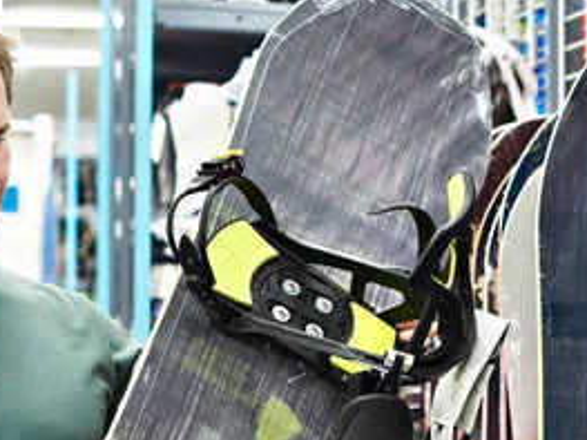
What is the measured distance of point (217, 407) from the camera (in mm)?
1634

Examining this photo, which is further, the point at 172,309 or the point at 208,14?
the point at 208,14

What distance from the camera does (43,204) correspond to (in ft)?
32.1

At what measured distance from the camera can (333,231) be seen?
178 cm

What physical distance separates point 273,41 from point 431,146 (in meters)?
0.23

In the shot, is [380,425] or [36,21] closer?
[380,425]

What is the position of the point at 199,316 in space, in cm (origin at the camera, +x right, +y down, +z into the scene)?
(-10, 10, 165)

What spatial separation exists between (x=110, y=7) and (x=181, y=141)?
0.96 metres

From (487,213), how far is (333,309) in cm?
59

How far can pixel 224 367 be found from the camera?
1.64 metres

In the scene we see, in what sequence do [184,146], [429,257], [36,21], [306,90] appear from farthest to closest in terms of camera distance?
[36,21], [184,146], [306,90], [429,257]

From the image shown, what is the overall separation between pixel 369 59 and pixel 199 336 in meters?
0.42

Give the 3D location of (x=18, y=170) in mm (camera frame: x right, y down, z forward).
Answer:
(-2752, -493, 15455)

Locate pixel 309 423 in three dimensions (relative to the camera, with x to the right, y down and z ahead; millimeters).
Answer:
(17, 214, 1625)

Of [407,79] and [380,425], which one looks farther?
[407,79]

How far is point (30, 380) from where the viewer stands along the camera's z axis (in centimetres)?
147

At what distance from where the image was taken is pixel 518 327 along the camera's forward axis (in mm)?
1712

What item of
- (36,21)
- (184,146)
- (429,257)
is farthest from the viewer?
(36,21)

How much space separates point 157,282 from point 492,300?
2.25 metres

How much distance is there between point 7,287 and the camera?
60.7 inches

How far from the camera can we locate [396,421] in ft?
4.86

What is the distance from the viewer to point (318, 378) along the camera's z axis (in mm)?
1633

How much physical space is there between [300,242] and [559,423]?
0.35 meters
